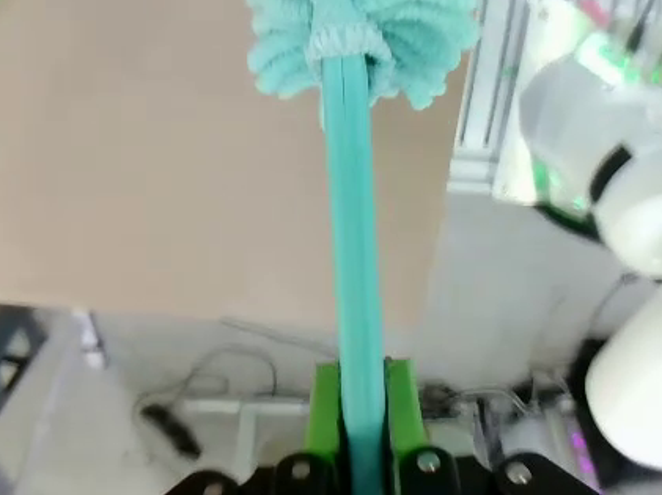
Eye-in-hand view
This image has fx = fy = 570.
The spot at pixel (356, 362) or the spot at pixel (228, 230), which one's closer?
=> the spot at pixel (356, 362)
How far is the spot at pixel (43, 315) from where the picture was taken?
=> 180.1 cm
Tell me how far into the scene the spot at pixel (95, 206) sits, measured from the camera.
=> 51.0 cm
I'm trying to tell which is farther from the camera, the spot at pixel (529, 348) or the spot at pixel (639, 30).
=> the spot at pixel (529, 348)
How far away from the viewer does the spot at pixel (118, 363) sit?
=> 195.7 cm
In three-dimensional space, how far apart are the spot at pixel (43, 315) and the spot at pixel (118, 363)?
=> 33.1 cm
